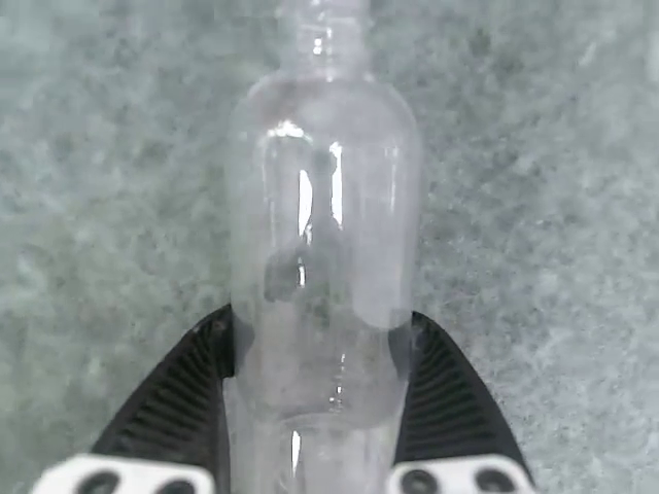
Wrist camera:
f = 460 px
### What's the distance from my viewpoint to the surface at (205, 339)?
Relative to the camera, the surface at (205, 339) sits at a depth of 113 mm.

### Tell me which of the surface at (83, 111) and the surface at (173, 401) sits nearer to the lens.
Comparing the surface at (83, 111) with the surface at (173, 401), the nearer to the camera is the surface at (173, 401).

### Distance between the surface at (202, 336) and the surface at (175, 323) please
Measured point to point, the surface at (202, 336) and the surface at (175, 323) are 23 mm apart.

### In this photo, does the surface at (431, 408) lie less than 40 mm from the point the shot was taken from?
Nope.

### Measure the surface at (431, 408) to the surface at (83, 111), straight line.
The real-world distance between the surface at (431, 408) and the surface at (83, 111) is approximately 107 mm.

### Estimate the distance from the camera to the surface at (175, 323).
The z-distance from the camera to the surface at (175, 323) is 132 mm.

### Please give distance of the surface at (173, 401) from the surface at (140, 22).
The 3D distance between the surface at (173, 401) and the surface at (140, 22) comes to 88 mm.

